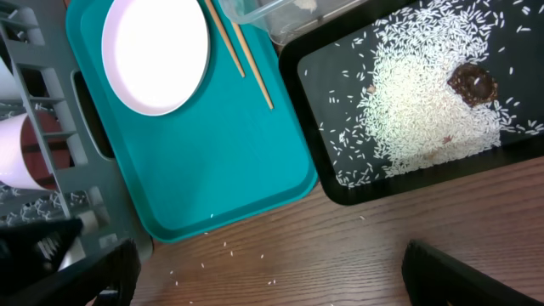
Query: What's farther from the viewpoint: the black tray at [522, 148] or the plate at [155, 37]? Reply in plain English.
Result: Looking at the black tray at [522, 148] and the plate at [155, 37], the one further back is the plate.
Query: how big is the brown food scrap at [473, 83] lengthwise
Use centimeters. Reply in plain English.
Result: The real-world length of the brown food scrap at [473, 83] comes to approximately 4.4 centimetres.
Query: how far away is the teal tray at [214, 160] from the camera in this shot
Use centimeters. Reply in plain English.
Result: Along the camera's viewing axis, the teal tray at [214, 160] is 38.9 centimetres out.
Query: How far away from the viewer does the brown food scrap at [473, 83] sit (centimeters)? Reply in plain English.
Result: In this image, the depth of the brown food scrap at [473, 83] is roughly 25.6 centimetres.
